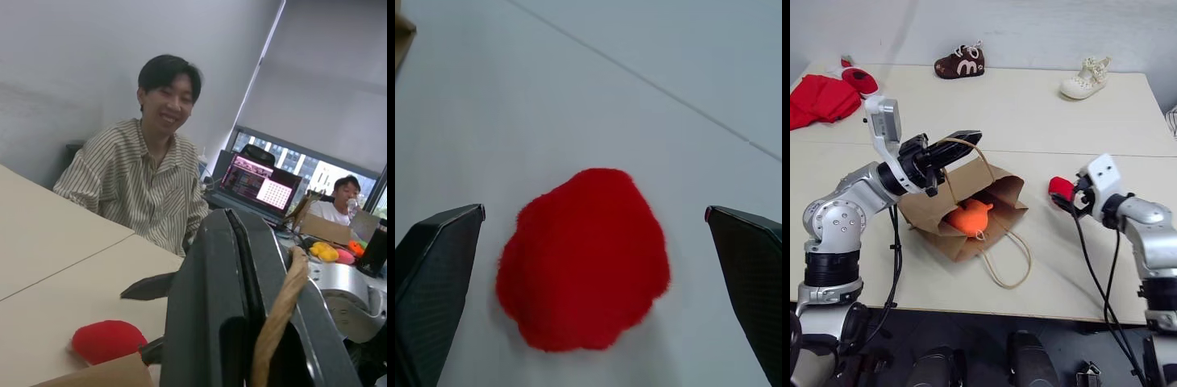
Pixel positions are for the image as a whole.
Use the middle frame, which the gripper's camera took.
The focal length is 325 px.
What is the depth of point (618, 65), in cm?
24.1
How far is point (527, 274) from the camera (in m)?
0.11
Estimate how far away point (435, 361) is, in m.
0.07
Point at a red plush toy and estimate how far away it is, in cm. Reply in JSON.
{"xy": [584, 259], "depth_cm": 10.9}
